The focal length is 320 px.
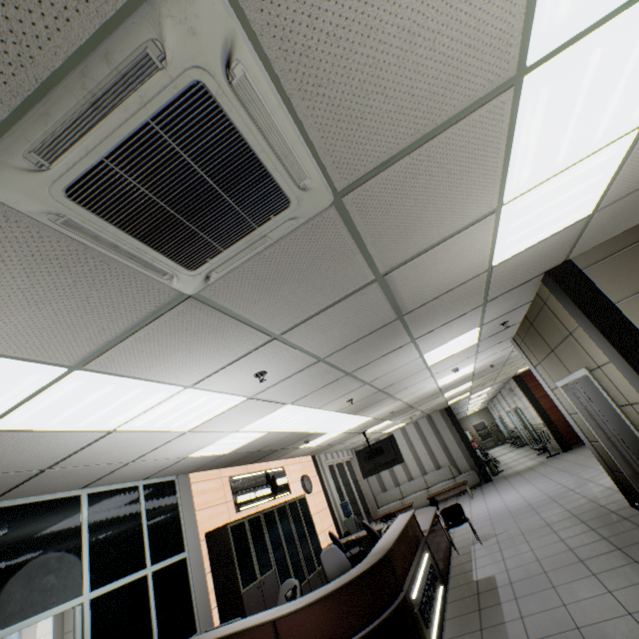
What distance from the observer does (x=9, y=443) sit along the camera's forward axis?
2.64 meters

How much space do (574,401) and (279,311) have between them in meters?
5.58

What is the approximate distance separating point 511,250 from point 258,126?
9.05ft

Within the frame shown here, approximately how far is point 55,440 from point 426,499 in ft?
45.6

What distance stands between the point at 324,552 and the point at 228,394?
13.7 feet

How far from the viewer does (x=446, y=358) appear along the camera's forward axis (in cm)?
604

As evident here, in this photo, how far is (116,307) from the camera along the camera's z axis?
5.83 ft

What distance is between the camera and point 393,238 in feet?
7.16

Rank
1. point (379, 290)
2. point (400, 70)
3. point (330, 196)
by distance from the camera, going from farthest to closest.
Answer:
point (379, 290), point (330, 196), point (400, 70)

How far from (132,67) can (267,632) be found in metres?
4.50

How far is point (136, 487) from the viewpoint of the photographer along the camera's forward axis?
525 centimetres

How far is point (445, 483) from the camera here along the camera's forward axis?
43.1 ft

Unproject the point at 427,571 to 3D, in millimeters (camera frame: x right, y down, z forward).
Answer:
(1664, 3871, 4906)

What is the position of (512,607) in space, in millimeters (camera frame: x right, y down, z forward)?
(2447, 3649, 4047)

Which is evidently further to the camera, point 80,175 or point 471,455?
point 471,455

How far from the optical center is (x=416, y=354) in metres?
5.00

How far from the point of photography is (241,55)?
1003mm

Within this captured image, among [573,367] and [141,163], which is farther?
[573,367]

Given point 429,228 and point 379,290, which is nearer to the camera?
point 429,228

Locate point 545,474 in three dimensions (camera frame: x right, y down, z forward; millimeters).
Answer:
(7261, 4985, 10258)

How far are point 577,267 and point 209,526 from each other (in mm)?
7260

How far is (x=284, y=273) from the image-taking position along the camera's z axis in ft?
6.78

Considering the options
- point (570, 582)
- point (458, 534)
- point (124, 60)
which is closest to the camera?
point (124, 60)
